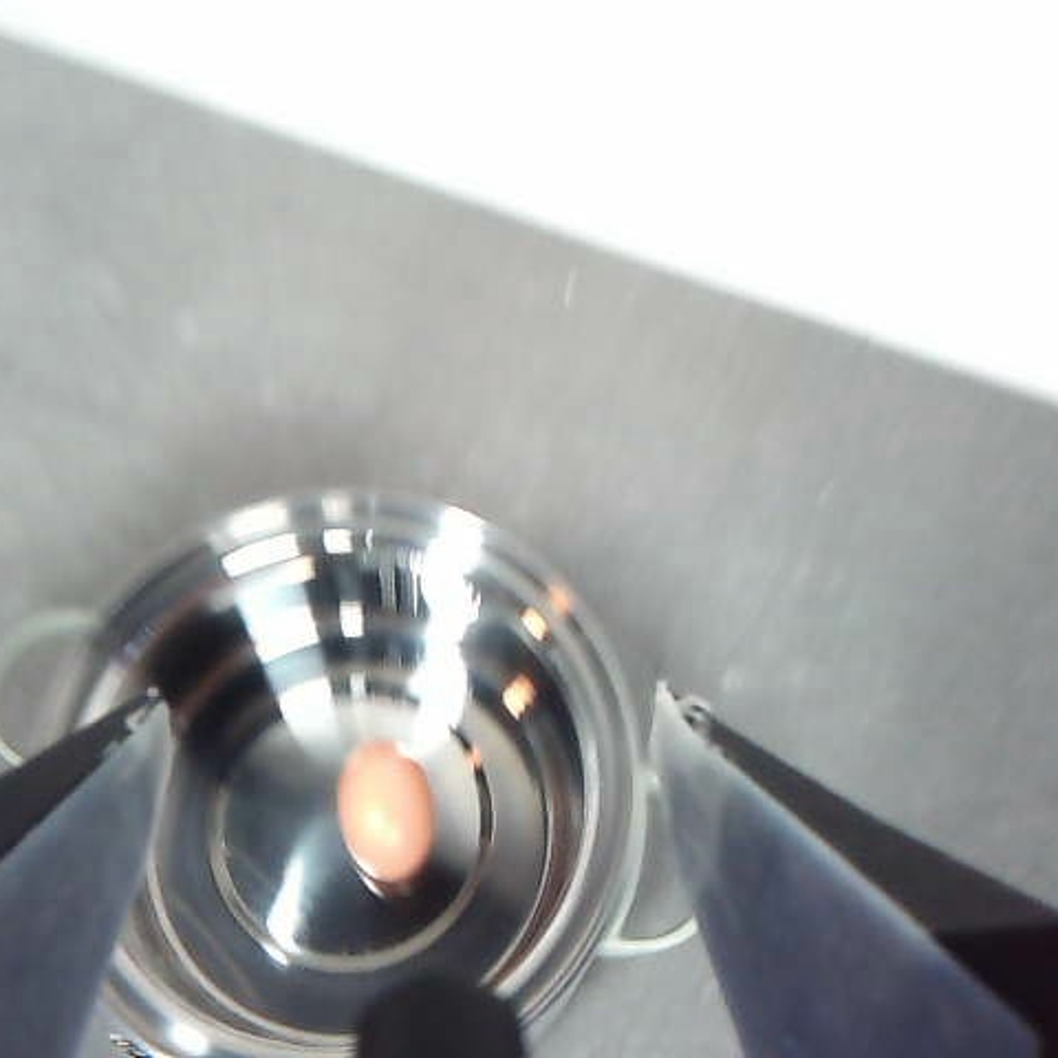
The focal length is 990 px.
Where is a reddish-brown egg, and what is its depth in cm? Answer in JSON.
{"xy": [386, 810], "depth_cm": 43.7}
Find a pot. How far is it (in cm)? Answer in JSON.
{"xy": [366, 512], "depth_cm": 43.0}
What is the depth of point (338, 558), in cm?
43.7
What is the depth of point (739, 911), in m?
0.103
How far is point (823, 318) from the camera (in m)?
0.666
